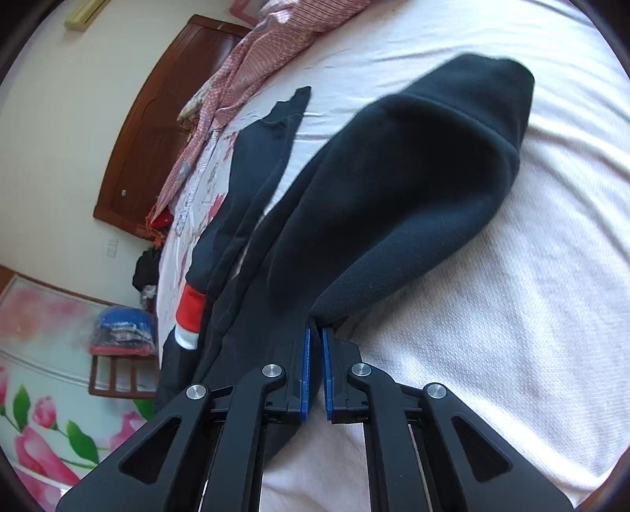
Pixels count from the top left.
Operator: Estimate the camera's range to the spot at pixel 390,276.
Robot: 10.6 cm
Operator: the depth at the spot at pixel 139,163?
Robot: 129.3 cm
Operator: Which is more close to camera, the spot at pixel 333,91 or the spot at pixel 320,253?
Robot: the spot at pixel 320,253
Operator: Which one is more in the foreground, the spot at pixel 171,83 or the spot at pixel 370,315?
Robot: the spot at pixel 370,315
Operator: need distance the spot at pixel 273,236 to the spot at pixel 390,276
Robot: 11.3 cm
